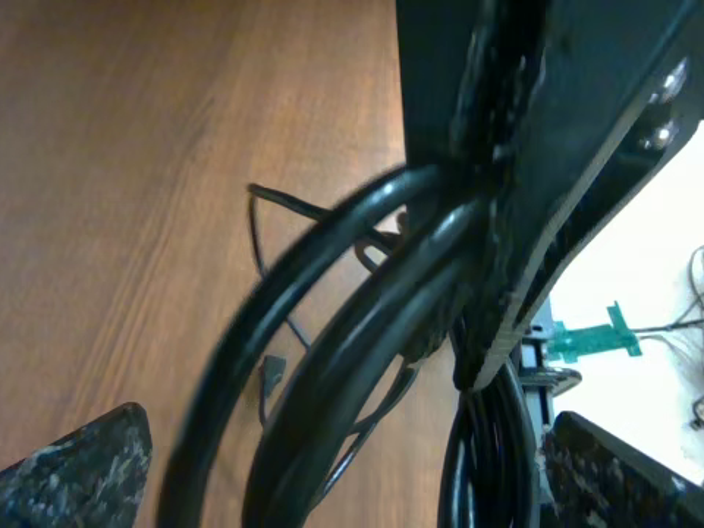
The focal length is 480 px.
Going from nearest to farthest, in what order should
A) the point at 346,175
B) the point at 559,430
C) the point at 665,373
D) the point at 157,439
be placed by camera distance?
1. the point at 559,430
2. the point at 157,439
3. the point at 346,175
4. the point at 665,373

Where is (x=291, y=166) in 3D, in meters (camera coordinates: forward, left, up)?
(0.554, 0.070, 0.113)

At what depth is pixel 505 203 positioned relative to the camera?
0.08m

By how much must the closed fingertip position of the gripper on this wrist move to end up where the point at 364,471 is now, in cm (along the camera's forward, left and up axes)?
(30.9, -1.0, -14.3)

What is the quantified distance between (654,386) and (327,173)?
1.37m

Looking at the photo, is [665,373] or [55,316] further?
[665,373]

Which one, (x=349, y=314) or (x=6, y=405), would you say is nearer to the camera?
(x=349, y=314)

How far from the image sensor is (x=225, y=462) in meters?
0.40

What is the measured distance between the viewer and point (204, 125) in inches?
22.56

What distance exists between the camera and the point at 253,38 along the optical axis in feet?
2.15

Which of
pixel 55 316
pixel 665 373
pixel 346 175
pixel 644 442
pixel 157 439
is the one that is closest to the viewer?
pixel 157 439

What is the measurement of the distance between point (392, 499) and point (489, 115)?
1.271 ft

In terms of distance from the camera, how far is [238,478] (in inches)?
15.47

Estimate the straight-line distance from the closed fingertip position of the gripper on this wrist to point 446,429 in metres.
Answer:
0.36

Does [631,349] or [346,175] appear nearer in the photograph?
[346,175]

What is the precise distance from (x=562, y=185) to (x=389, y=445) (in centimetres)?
38.1

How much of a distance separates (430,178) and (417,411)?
1.256 feet

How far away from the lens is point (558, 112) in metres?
0.07

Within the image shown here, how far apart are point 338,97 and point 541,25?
22.76 inches

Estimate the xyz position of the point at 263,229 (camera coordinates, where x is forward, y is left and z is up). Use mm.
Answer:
(510, 94, 37)

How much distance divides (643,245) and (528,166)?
1.87m

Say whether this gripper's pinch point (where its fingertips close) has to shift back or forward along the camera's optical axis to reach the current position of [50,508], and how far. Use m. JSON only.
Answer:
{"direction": "back", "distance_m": 0.031}

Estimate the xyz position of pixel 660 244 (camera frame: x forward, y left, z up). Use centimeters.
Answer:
(165.9, -109.5, 7.0)

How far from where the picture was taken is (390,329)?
2.96 inches

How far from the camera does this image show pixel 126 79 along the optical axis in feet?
1.96

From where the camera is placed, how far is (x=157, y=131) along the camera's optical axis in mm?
562

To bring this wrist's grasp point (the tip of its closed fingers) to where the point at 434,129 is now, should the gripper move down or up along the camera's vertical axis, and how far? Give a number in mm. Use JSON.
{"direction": "up", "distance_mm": 57}
